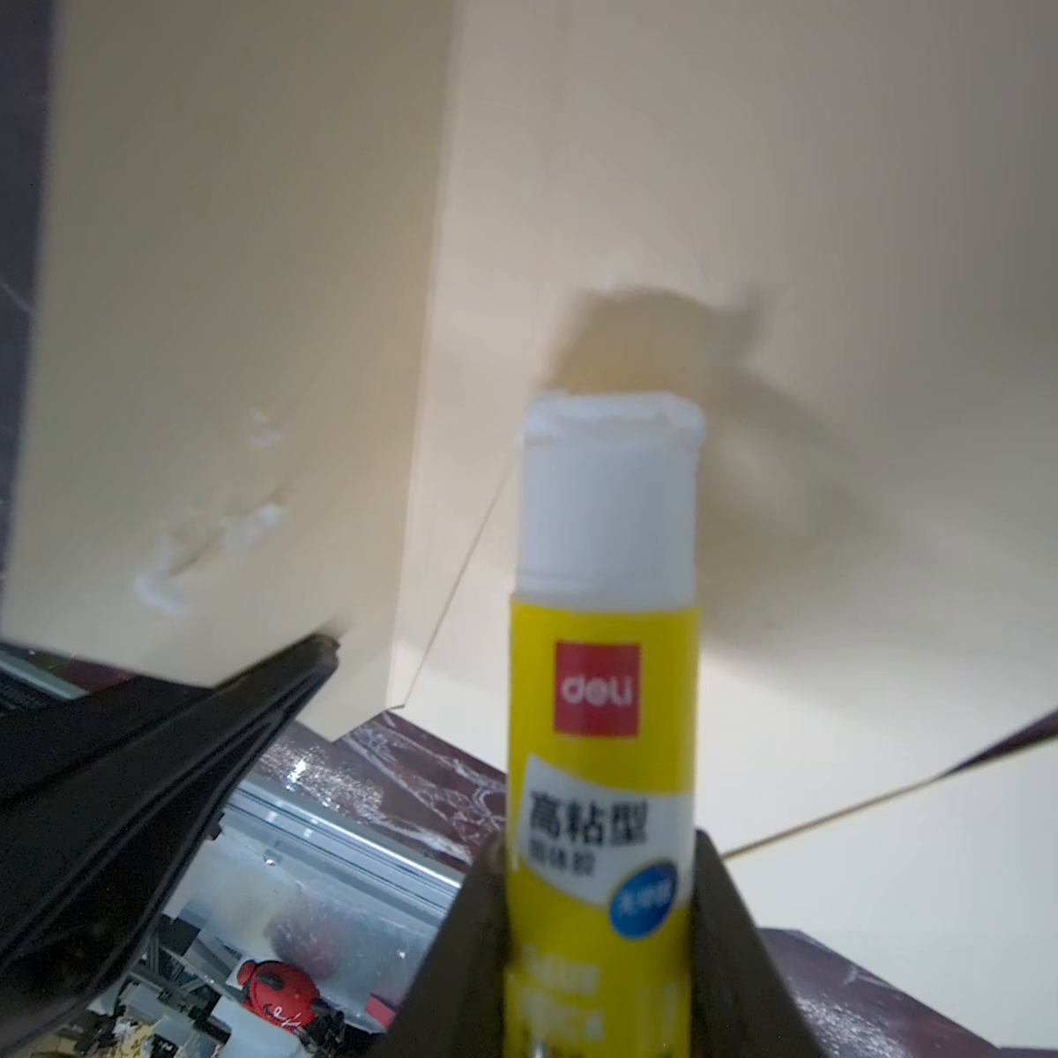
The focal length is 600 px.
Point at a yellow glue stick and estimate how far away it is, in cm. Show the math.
Pixel: (603, 597)
Edge pixels: (511, 723), (695, 728)
Span in pixels = √((695 - 511)² + (728 - 723)²) = 184 px
True span ≈ 2.3 cm
Depth = focal length · true span / span in pixels = 600 · 2.3 / 184 = 7.5 cm
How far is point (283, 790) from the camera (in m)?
0.260
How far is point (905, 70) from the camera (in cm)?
5.3
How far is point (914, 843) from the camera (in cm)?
12.5
